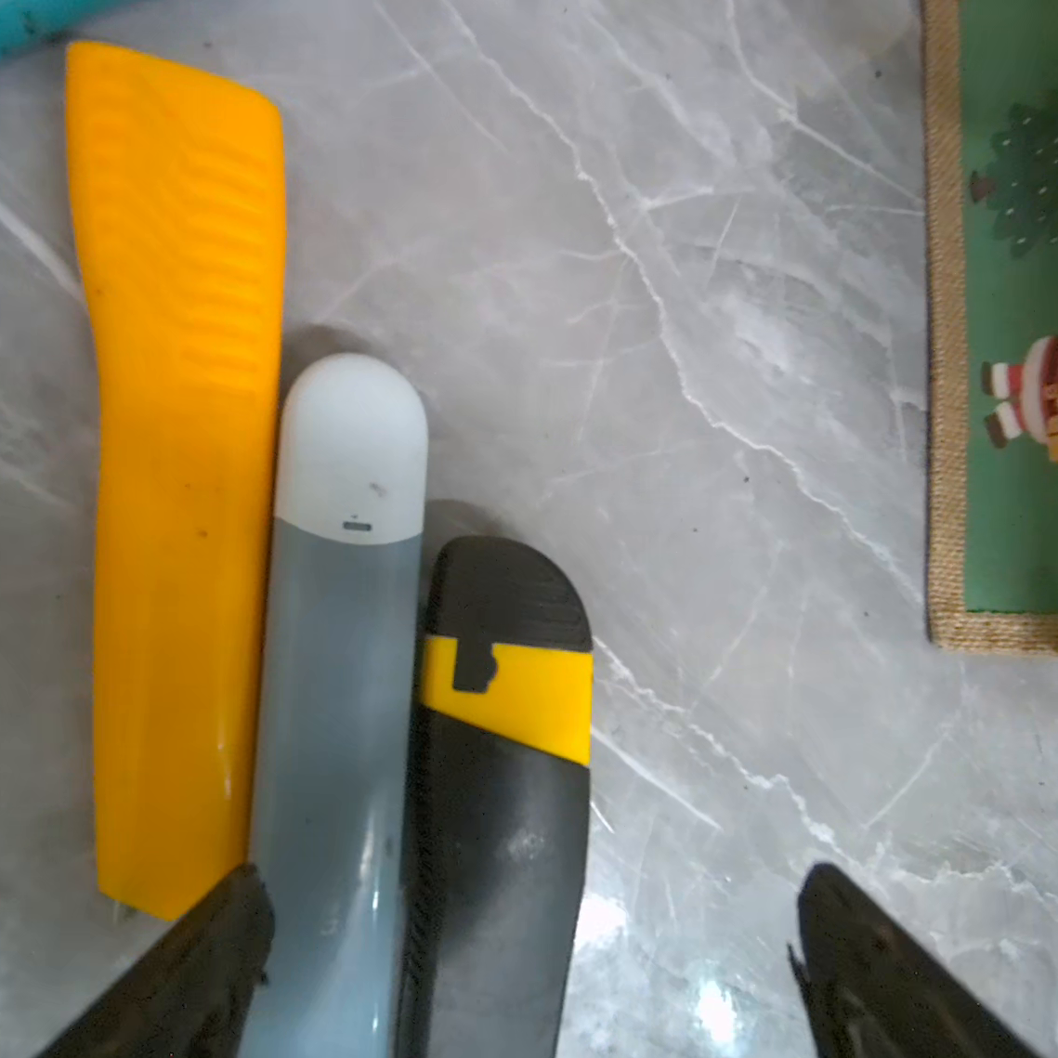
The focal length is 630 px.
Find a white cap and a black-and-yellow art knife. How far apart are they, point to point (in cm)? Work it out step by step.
White cap: at (353, 447), depth: about 11.6 cm
Black-and-yellow art knife: at (492, 820), depth: about 12.6 cm
Difference across the image: about 7.3 cm
Depth difference = 12.6 - 11.6 = 1.0 cm
Total distance = sqrt(difference across the image^2 + depth difference^2) = sqrt(7.3^2 + 1.0^2) = 7.4 cm
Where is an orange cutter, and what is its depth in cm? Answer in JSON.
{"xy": [179, 484], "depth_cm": 10.7}
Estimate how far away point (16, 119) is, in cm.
11.1
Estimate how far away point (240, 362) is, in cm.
11.2
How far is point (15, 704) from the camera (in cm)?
10.6
